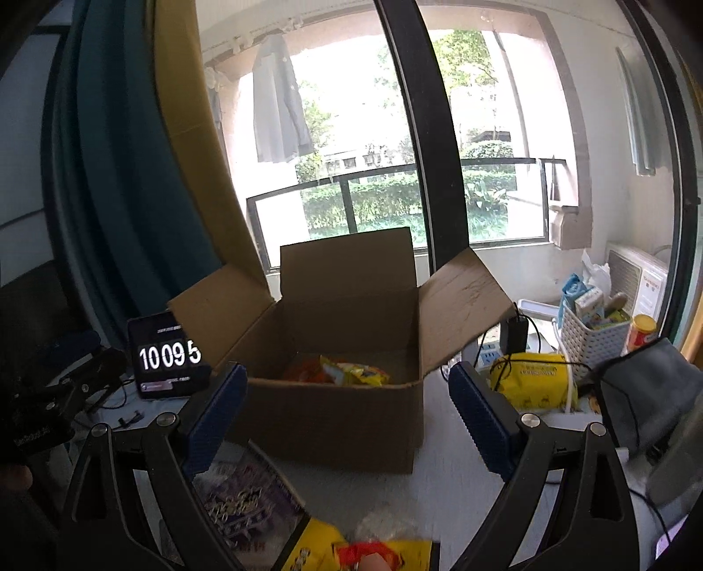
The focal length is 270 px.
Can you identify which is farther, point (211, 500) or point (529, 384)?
point (529, 384)

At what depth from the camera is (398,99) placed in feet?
4.875

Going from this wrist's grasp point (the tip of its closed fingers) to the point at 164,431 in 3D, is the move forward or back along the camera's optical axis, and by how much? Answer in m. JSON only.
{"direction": "back", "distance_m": 0.070}

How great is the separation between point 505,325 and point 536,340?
6.3cm

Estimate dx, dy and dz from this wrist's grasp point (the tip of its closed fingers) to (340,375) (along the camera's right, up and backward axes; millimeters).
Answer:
(-11, -74, -202)

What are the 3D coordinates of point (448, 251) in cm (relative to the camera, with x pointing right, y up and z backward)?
(17.7, 6.4, -45.2)

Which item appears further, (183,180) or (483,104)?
(483,104)

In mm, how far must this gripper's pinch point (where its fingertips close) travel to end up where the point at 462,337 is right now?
167

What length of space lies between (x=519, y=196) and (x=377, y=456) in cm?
206.2

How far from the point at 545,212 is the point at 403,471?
7.005ft

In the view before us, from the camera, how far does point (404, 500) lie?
23.5cm

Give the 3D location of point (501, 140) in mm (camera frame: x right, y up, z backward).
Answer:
(1138, 1091, -1556)

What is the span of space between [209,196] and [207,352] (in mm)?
255

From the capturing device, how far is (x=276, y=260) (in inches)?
83.41

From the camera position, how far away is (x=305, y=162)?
5.838 ft

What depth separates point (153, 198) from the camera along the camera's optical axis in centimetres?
37.9

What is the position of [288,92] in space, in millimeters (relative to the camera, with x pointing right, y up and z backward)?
(-265, 866, -955)

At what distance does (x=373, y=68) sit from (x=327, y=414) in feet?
6.539

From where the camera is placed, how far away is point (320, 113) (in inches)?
62.74

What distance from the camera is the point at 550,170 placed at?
148.0 cm

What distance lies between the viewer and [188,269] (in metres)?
0.440

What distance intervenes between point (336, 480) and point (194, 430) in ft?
0.970

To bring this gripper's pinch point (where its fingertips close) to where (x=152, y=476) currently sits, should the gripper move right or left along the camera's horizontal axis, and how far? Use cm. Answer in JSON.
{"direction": "left", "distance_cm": 5.0}

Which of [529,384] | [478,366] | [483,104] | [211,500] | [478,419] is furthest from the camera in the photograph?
[483,104]

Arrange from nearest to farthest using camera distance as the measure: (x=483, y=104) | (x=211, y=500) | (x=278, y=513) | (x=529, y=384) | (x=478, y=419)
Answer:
(x=478, y=419)
(x=278, y=513)
(x=211, y=500)
(x=529, y=384)
(x=483, y=104)

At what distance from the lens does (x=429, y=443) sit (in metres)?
0.307

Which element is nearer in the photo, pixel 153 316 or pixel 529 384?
pixel 529 384
